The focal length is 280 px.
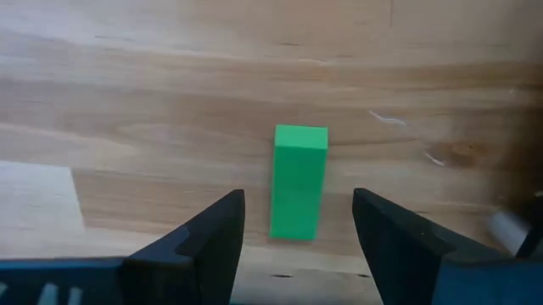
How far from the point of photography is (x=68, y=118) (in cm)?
11.1

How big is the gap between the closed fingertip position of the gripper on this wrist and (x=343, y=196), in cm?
2.1

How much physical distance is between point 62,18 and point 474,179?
0.169 metres

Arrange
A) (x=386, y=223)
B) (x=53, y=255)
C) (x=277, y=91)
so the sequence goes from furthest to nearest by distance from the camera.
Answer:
(x=53, y=255), (x=277, y=91), (x=386, y=223)

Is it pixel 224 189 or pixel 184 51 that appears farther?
pixel 224 189

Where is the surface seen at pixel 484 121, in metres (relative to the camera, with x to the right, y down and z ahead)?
(0.078, -0.012, 0.103)

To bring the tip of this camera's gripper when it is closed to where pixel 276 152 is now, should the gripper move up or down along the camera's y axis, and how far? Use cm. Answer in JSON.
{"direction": "up", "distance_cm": 1.9}

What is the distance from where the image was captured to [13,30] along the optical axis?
9.9 centimetres

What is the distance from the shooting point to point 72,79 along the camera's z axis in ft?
0.343

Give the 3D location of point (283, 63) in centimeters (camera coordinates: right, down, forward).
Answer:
(0.2, -3.2, 9.8)

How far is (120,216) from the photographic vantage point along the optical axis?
13.0 cm

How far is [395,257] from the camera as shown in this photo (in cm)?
7.7

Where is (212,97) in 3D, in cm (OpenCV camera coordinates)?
(-2.5, -2.1, 10.5)

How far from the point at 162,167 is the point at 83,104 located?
39 mm

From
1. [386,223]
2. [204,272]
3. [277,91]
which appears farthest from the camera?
[277,91]

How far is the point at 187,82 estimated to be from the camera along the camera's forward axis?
0.103 m

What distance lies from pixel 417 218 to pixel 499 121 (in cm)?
5.7

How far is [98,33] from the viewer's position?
97 millimetres

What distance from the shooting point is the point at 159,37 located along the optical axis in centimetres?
9.7

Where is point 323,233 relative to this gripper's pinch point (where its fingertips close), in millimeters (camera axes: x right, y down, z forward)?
(11, 19, 19)

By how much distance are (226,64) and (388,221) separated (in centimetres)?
7.5

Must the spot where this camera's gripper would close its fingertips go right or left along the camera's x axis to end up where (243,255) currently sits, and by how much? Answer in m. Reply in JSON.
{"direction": "left", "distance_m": 0.027}

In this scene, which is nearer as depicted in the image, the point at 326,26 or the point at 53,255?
the point at 326,26

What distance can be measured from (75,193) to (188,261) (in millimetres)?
103

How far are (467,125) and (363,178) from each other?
0.043 metres

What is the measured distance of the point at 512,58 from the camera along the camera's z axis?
94mm

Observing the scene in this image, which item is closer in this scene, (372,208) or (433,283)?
(433,283)
